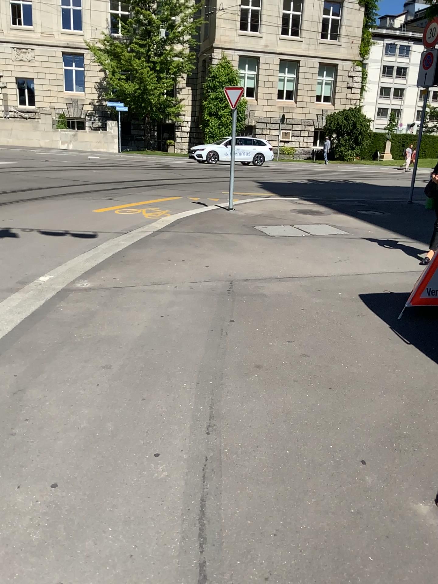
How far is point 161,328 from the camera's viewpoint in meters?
3.60

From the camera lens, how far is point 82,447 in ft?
7.37

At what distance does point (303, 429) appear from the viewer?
2.45 meters

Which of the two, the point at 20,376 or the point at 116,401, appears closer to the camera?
the point at 116,401

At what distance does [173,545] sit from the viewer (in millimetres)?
1738

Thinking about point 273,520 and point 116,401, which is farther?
point 116,401

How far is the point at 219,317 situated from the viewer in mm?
3822

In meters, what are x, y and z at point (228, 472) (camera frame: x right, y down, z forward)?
(0.04, 0.80, 2.13)

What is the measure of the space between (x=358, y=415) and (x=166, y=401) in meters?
1.04

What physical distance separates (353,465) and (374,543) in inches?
17.0

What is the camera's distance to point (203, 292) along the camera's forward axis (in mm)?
4359

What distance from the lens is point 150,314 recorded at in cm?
386

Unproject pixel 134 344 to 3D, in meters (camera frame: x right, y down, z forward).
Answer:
(-0.59, 0.37, 3.33)

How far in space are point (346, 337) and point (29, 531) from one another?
8.16ft

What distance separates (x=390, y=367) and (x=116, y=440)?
6.07 ft

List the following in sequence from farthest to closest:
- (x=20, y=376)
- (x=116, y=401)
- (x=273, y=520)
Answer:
(x=20, y=376) > (x=116, y=401) > (x=273, y=520)

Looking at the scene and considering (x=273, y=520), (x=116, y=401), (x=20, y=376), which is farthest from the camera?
(x=20, y=376)

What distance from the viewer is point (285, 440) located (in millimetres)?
2359

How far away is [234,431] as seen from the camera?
7.95 feet

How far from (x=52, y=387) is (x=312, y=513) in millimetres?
1602

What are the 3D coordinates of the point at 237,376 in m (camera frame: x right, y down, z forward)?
(0.11, 0.52, 2.94)

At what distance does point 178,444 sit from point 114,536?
1.91 feet
